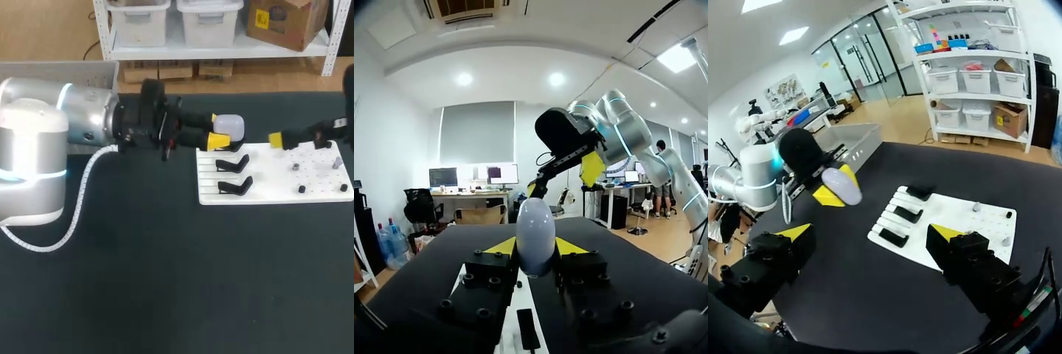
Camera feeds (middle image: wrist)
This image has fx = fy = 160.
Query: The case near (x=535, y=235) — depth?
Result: 0.3 ft.
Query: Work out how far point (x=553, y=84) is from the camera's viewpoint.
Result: 7.2 ft.
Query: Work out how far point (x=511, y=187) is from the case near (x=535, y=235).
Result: 9.2 ft.
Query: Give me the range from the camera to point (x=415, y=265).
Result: 0.9 ft.
